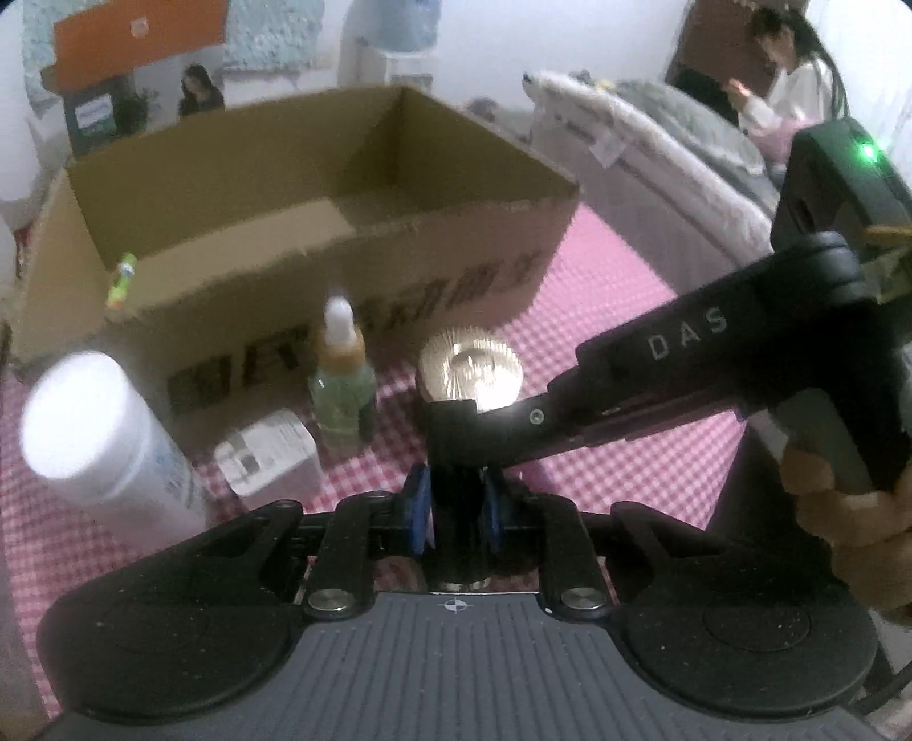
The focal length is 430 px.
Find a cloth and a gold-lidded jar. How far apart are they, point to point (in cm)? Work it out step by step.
Cloth: pixel (730, 456), depth ≈ 26.7 cm
Gold-lidded jar: pixel (471, 371), depth ≈ 21.8 cm
Gap in the image plane ≈ 20.6 cm
Depth gap = 26.7 - 21.8 = 4.9 cm
Straight-line distance = √(gap in the image plane² + depth gap²) = √(20.6² + 4.9²) = 21.2 cm
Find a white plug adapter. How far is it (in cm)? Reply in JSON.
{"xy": [268, 456], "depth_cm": 16.7}
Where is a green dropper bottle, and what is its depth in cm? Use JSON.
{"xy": [341, 388], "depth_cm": 18.1}
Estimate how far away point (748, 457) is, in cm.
26.7
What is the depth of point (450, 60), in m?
1.582
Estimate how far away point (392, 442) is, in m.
0.233
